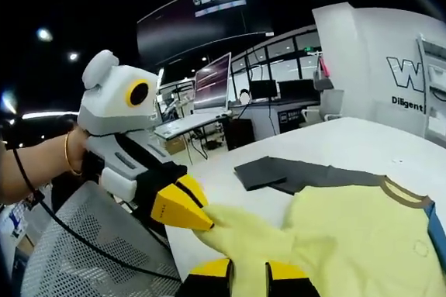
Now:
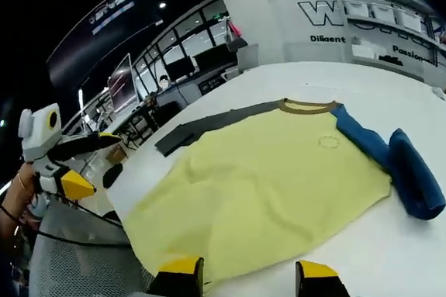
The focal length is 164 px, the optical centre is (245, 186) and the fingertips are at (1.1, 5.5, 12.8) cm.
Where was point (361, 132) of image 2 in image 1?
[445, 244]
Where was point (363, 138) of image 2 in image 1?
[445, 251]
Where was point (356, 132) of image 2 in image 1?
[441, 243]
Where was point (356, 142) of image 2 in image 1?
[439, 253]
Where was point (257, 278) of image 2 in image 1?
out of view
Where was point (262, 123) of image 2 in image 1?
[364, 199]
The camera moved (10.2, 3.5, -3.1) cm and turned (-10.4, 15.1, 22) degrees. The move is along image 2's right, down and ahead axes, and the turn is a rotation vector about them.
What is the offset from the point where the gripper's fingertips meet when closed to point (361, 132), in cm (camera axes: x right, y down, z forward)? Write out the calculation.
In image 1: (445, 244)
Lens distortion: too large to triangulate
Depth ≈ 20.0 cm
Right of the camera ≈ 18.2 cm
Down from the camera ≈ -8.4 cm
Offset = (right, down, depth) − fingertips = (18.2, -8.4, 20.0) − (1.1, 5.5, 12.8) = (17.1, -13.9, 7.2) cm
Would closing now pinch that exact spot? no
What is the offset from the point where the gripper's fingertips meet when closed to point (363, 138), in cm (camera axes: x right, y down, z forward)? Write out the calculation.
In image 1: (445, 251)
Lens distortion: too large to triangulate
Depth ≈ 19.1 cm
Right of the camera ≈ 17.5 cm
Down from the camera ≈ -7.2 cm
Offset = (right, down, depth) − fingertips = (17.5, -7.2, 19.1) − (1.1, 5.5, 12.8) = (16.4, -12.7, 6.3) cm
Would closing now pinch that exact spot? no
